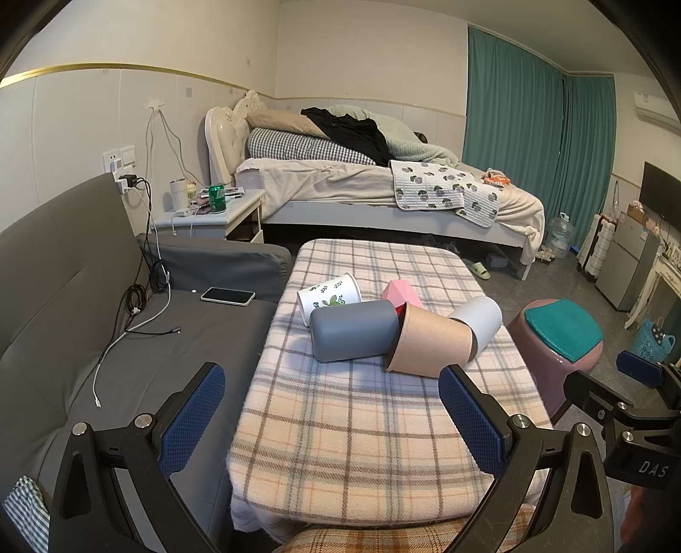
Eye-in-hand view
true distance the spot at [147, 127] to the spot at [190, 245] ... 24 inches
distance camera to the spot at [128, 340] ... 22 inches
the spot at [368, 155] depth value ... 54 inches
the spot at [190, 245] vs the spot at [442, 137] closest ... the spot at [190, 245]
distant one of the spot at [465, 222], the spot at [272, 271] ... the spot at [465, 222]
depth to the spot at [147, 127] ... 28 inches
